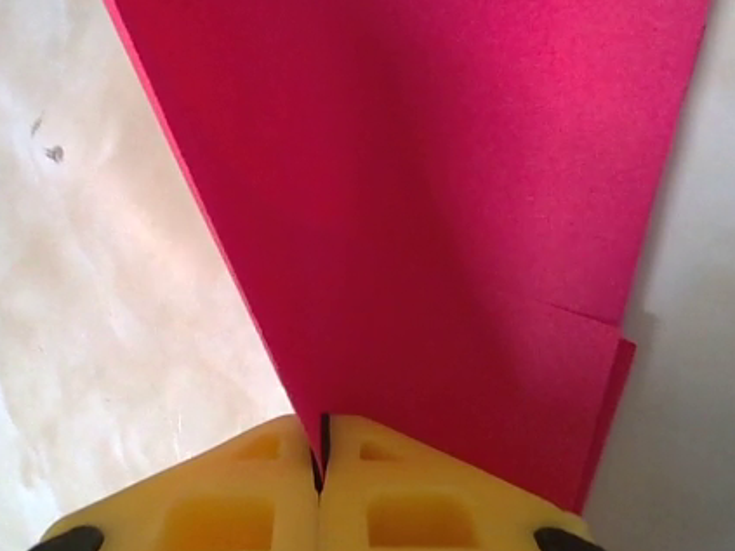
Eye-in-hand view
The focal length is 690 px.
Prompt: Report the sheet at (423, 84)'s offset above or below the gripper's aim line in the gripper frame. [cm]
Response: up by 4.6

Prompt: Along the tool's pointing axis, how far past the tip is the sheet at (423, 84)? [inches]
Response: 0.8

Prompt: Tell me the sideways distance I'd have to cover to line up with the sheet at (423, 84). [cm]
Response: right by 1.4

